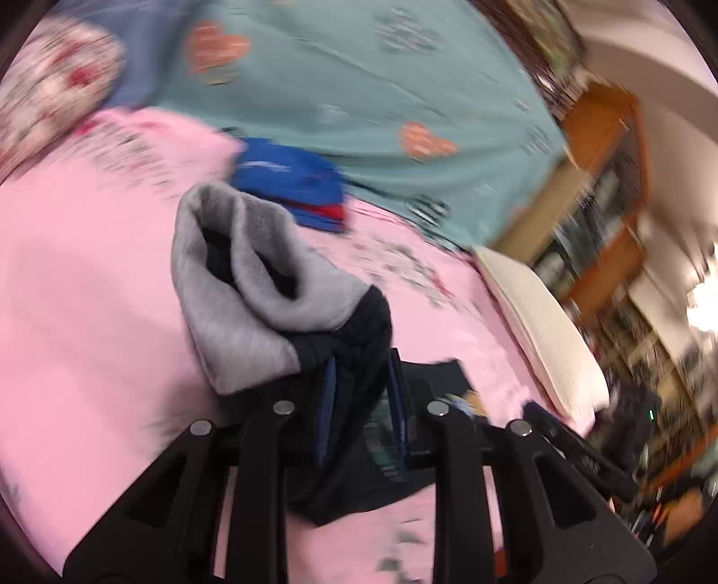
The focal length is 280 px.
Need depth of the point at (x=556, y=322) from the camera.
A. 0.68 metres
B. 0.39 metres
A
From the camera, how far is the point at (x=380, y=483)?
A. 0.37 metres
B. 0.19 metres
B
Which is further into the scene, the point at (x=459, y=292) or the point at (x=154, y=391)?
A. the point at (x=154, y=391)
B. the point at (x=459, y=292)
B
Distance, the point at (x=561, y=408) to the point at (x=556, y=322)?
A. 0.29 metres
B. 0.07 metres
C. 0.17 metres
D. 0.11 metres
A
